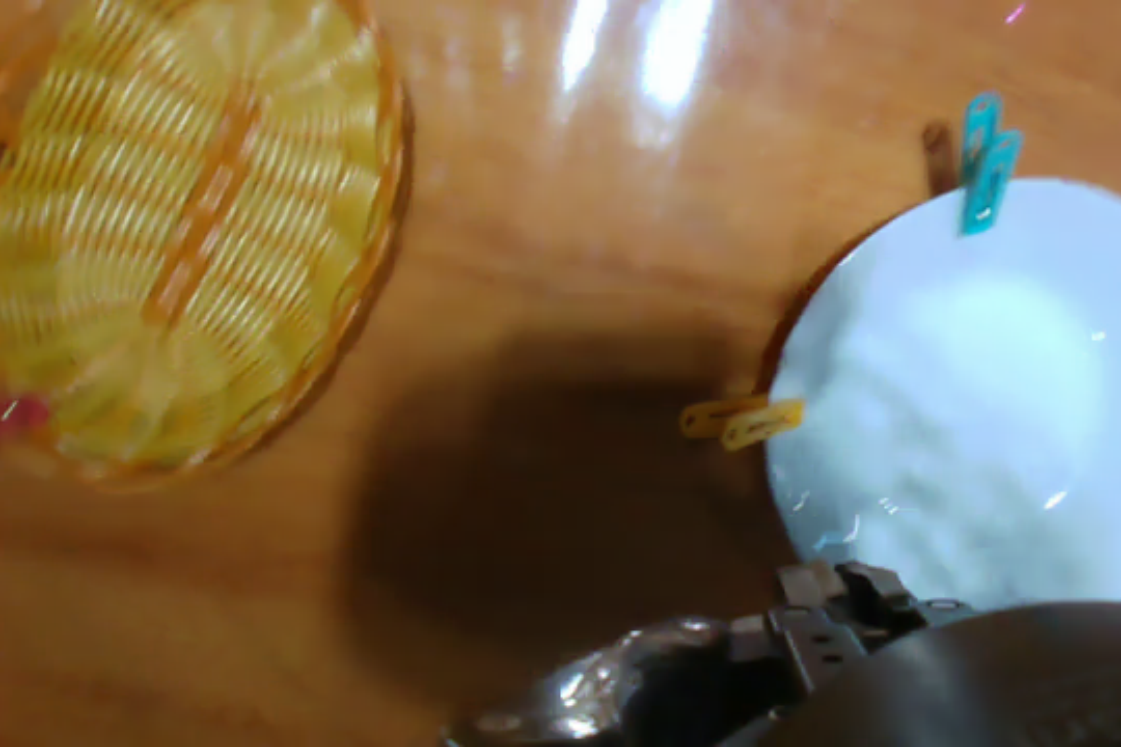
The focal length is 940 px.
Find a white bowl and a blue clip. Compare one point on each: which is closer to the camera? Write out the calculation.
White bowl: pixel (1018, 393), depth ≈ 44.1 cm
Blue clip: pixel (989, 154), depth ≈ 38.0 cm
Depths: 38.0 < 44.1
Answer: blue clip
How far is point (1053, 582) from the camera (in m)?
0.432
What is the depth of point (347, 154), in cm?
35.2
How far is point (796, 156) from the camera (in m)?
0.403
